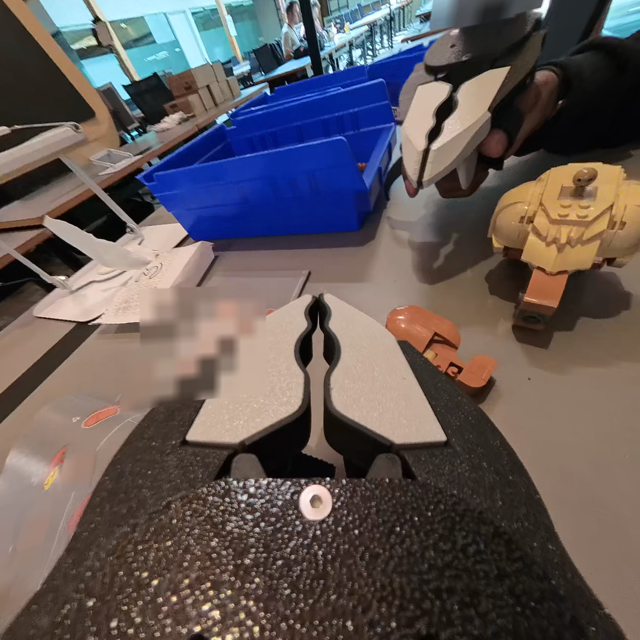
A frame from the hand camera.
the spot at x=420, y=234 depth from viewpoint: 285 mm.
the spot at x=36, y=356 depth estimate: 315 mm.
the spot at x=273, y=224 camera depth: 344 mm.
